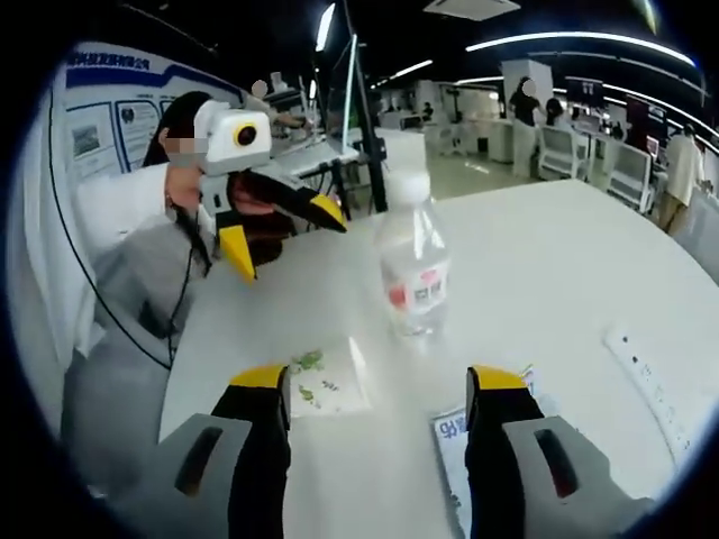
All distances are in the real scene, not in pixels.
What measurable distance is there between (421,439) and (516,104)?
140.99 inches

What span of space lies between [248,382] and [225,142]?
0.683 ft

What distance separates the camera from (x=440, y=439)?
14.6cm

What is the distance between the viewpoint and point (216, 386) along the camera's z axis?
216mm

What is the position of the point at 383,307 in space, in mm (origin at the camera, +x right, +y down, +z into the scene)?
(14, 57, 297)

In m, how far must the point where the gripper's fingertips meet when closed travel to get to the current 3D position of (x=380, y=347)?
0.12

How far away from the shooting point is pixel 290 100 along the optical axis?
3.57 m

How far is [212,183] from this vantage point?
0.18 meters

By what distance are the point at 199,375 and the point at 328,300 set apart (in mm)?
220

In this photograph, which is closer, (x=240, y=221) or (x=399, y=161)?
(x=240, y=221)

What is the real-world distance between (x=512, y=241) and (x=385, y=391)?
321 mm

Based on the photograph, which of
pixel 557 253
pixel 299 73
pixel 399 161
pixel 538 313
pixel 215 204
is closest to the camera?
pixel 215 204

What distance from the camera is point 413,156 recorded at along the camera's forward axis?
68.98 inches

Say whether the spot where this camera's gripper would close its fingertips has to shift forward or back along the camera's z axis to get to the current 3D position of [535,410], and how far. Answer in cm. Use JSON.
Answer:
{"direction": "back", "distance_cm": 7.3}

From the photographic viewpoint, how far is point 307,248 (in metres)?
0.45

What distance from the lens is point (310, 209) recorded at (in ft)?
0.76

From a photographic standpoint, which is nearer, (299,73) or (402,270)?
(402,270)

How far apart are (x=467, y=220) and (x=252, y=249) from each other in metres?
0.44

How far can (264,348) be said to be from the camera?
0.26 meters

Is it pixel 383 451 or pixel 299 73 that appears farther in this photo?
pixel 299 73

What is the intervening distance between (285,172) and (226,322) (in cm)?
24.2

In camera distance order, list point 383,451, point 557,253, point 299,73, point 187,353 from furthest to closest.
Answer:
point 299,73 → point 557,253 → point 187,353 → point 383,451

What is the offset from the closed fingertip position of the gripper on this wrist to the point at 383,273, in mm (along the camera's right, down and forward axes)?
(-2, -46, 69)

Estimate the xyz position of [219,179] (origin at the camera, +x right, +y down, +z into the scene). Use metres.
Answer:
(-0.153, -0.083, 0.191)

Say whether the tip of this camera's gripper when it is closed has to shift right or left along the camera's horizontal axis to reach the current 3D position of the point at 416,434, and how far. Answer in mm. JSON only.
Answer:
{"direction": "right", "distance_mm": 26}

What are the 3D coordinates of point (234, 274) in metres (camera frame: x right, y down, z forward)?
(-0.276, 0.025, 0.418)

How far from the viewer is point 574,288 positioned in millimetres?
248
